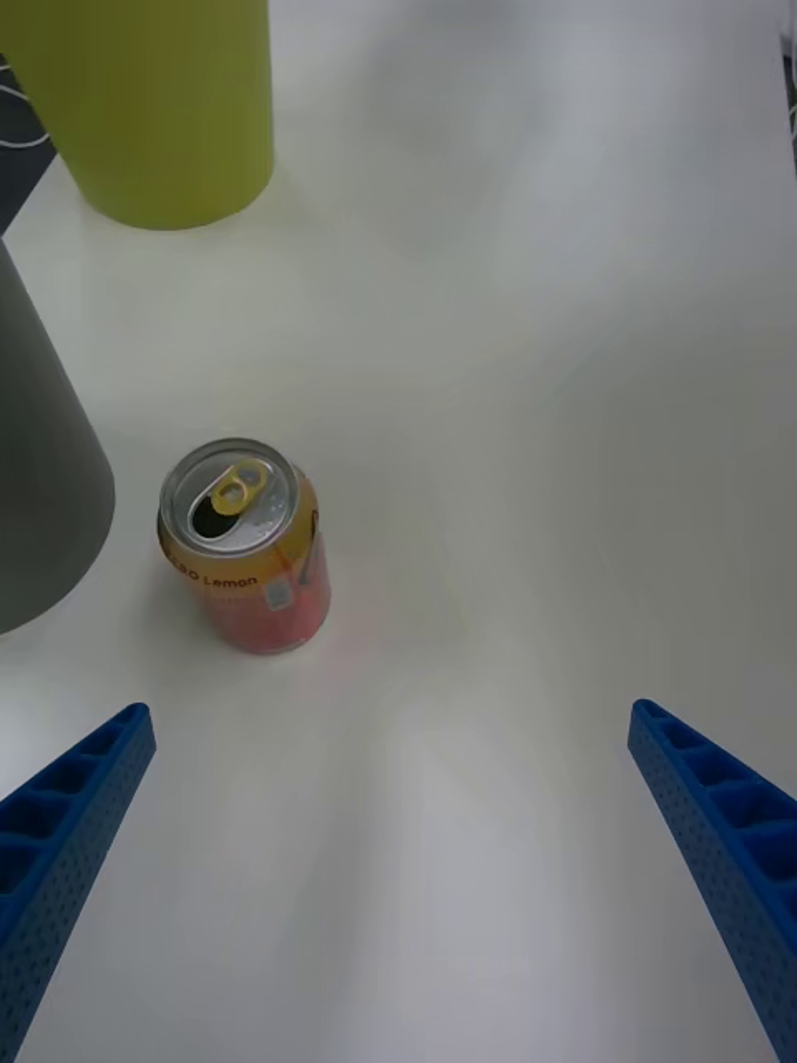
How far from the camera would you say the green bin is?
1. 26.3 in
2. 15.9 in
2. 15.9 in
How wide does the can measure?
1. 2.4 in
2. 1.7 in
3. 4.6 in
4. 3.3 in
1. 2.4 in
Please estimate how far the green bin at x=158, y=100 lies from the can at x=249, y=557.
1. 13.1 in
2. 8.9 in
3. 6.1 in
1. 13.1 in
The can — depth?
1. 9.7 in
2. 47.0 in
3. 103.4 in
4. 21.4 in
1. 9.7 in
